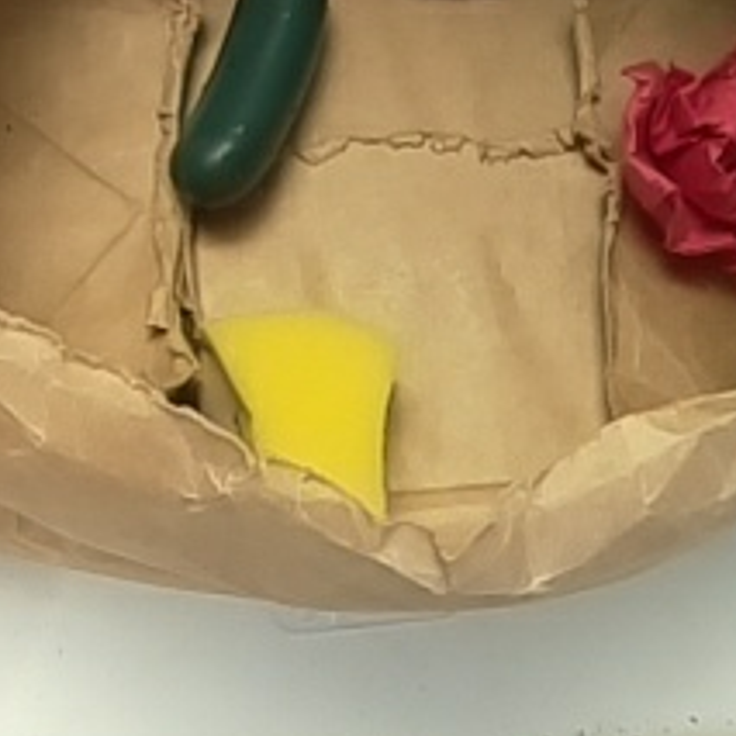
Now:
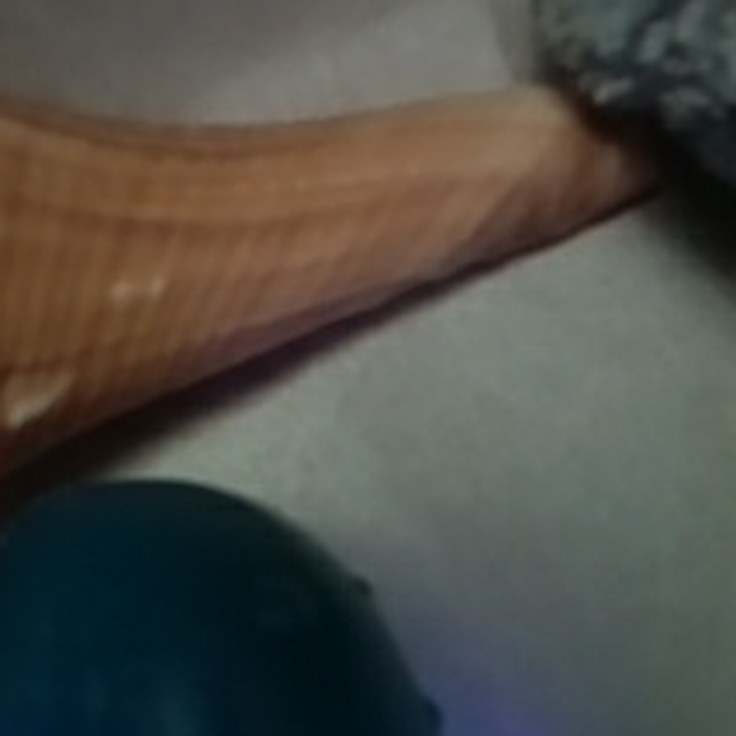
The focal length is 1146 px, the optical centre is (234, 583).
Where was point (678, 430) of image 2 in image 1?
[376, 3]
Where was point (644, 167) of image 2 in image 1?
out of view
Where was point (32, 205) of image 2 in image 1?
out of view
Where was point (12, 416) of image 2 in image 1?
out of view
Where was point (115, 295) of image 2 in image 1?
out of view
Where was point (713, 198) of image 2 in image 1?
out of view
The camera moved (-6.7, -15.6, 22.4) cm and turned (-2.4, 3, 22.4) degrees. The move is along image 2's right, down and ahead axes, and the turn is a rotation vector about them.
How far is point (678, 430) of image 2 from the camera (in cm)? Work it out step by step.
Match in image 1: (376, 3)
Lens distortion: too large to triangulate
Depth by eye ~ 6.5 cm
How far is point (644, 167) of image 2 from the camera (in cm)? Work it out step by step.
Match in image 1: out of view, so can't triangulate
Depth by eye ~ 6.4 cm
